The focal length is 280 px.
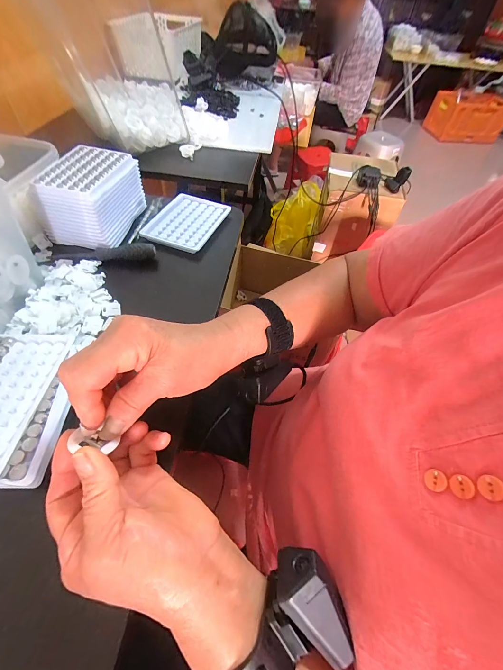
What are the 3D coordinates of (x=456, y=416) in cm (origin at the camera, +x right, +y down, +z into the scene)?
(12.6, 5.0, 17.2)

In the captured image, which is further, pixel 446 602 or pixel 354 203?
pixel 354 203

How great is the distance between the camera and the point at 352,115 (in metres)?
2.114

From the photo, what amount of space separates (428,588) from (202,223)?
47.1cm

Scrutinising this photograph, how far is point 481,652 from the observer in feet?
0.418

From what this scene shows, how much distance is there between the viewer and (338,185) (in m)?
1.153

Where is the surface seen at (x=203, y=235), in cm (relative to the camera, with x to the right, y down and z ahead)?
(-7.4, -15.6, 43.9)

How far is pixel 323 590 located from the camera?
0.173m

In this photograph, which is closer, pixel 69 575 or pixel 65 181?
pixel 69 575

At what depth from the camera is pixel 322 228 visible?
1237mm

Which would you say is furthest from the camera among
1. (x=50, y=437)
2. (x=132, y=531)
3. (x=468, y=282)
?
(x=50, y=437)

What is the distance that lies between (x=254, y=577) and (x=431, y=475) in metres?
0.138

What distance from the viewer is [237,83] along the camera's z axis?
85.3 cm

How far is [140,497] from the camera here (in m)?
0.209

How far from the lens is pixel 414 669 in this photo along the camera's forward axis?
0.145m

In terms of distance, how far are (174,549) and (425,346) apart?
211 millimetres

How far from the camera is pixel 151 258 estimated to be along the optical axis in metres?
0.406

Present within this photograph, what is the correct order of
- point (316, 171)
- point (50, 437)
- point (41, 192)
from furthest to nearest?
point (316, 171)
point (41, 192)
point (50, 437)

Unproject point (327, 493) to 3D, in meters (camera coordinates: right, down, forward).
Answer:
(0.063, 0.130, 0.230)

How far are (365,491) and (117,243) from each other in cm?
42.9

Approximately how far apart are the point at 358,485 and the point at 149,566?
145 millimetres

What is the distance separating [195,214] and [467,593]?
0.509 meters
